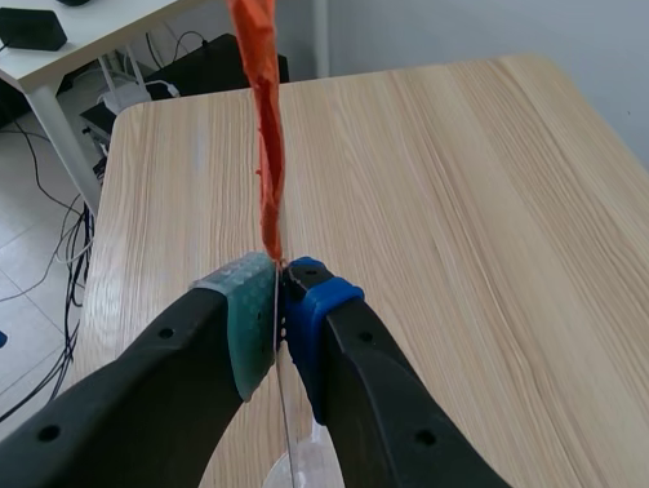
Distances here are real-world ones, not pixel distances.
point 346,152 / point 577,300 distance: 30 centimeters
depth to point 72,323: 138 centimeters
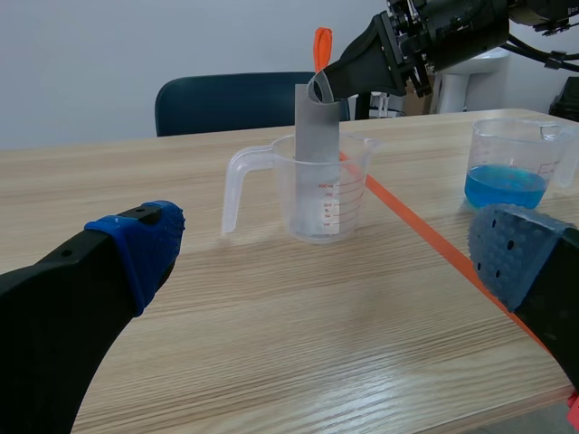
point 39,37 / point 20,250 distance: 118 centimeters
depth to point 20,250: 33 centimeters
